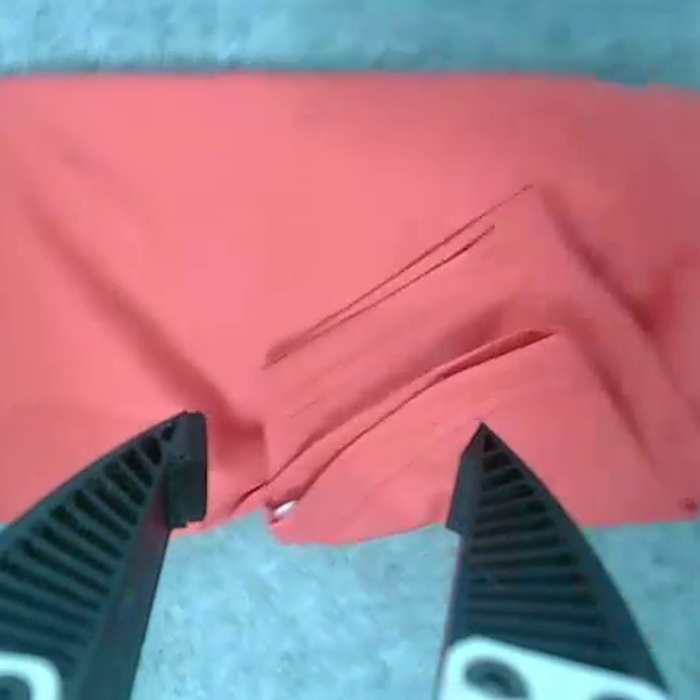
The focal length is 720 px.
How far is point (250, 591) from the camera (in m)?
0.260
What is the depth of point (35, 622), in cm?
8.2
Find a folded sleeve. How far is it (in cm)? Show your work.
Location: (431, 336)
Edges: (240, 73), (240, 514)
Span in the image = 514 - 73 = 441 px
True span: about 13.9 cm
Distance = focal length * true span / span in the image = 720 * 13.9 / 441 = 22.7 cm
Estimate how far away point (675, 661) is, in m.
0.243
